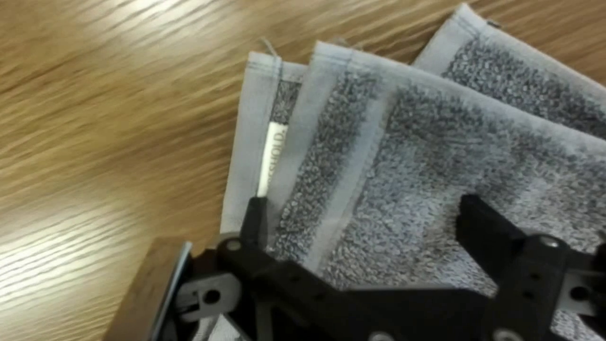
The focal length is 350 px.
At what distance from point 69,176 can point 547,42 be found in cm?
22.2

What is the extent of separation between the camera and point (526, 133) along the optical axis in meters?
0.148

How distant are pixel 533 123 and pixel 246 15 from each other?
12.9 cm

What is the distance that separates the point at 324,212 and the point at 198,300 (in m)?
0.071

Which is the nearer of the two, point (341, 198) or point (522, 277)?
point (522, 277)

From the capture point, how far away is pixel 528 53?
5.65 inches

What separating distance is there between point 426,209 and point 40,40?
18.5cm

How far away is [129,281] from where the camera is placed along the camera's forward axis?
0.184 metres

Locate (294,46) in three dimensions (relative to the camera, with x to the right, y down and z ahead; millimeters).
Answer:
(-5, -53, 147)

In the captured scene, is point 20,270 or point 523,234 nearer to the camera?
point 523,234

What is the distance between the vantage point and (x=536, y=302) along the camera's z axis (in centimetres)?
8.1

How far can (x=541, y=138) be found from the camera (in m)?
0.148

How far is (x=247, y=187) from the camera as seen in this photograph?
0.163 m

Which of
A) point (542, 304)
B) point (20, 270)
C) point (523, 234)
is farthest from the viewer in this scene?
point (20, 270)

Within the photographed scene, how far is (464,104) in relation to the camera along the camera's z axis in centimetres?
14.6

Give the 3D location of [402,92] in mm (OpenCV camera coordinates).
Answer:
(41, -33, 145)

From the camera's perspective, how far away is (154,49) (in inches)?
5.83

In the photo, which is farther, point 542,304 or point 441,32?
point 441,32

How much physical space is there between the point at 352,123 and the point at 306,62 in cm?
3.3

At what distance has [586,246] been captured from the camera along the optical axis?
0.164 metres

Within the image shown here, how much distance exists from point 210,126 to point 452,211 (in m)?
0.118

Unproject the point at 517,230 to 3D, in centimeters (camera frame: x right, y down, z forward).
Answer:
(7.6, 2.1, 12.5)

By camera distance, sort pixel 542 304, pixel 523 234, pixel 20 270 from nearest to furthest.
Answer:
pixel 542 304, pixel 523 234, pixel 20 270
